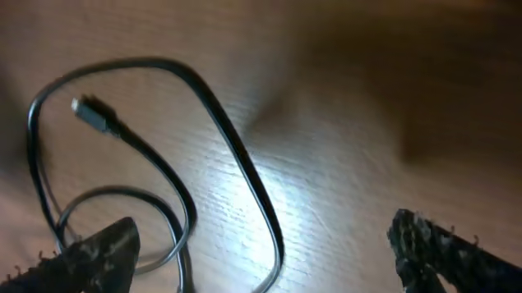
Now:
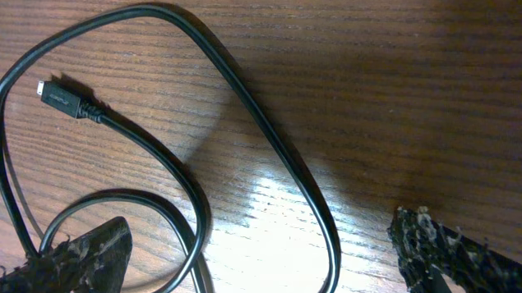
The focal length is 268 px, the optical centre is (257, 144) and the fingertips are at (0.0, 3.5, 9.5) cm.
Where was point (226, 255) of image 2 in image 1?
[204, 245]
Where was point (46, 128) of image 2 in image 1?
[75, 133]
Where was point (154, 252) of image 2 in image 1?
[151, 236]
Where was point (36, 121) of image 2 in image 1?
[67, 126]
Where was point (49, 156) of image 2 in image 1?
[74, 154]
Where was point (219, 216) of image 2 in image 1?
[201, 217]
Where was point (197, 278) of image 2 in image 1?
[181, 260]
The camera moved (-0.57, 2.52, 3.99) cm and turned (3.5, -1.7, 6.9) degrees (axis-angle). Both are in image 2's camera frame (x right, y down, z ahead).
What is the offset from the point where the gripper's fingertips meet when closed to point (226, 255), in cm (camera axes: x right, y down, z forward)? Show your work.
Match in image 1: (204, 245)
Lens distortion: small
Corrected for the turn = (204, 245) rotated by (-3.5, 1.7, -6.9) degrees = (225, 269)
Parallax in y = 269 - 255 = 14 px
Pixels from centre = 269 - 144 = 125 px
Depth = (focal length * move down - pixels from centre * move ahead) / parallax = (268 * 2.52 - 125 * 3.99) / 14 = (675.36 - 498.75) / 14 = 176.61 / 14 = 12.6 cm
Right of the camera = (x - centre x) * depth / focal length = (226 - 257) * 12.6 / 268 = -1.5 cm
Down from the camera = (y - centre y) * depth / focal length = (255 - 144) * 12.6 / 268 = 5.2 cm
Offset = (right, down, depth) - fingertips = (-1.5, 5.2, 12.6) - (0.0, 3.5, 9.5) = (-1.5, 1.7, 3.1) cm
Between the fingers? no
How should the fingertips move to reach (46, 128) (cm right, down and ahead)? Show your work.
Match in image 1: (75, 133)
Lens distortion: small
Corrected for the turn = (75, 133) rotated by (-3.5, 1.7, -6.9) degrees = (87, 170)
Parallax in y = 170 - 128 = 42 px
Pixels from centre = 170 - 144 = 26 px
Depth = (focal length * move down - pixels from centre * move ahead) / parallax = (268 * 2.52 - 26 * 3.99) / 42 = (675.36 - 103.74) / 42 = 571.62 / 42 = 13.6 cm
Right of the camera ~ -10.9 cm
Down from the camera ~ -0.8 cm
Offset = (right, down, depth) - fingertips = (-10.9, -0.8, 13.6) - (0.0, 3.5, 9.5) = (-10.9, -4.3, 4.1) cm
Between the fingers? no
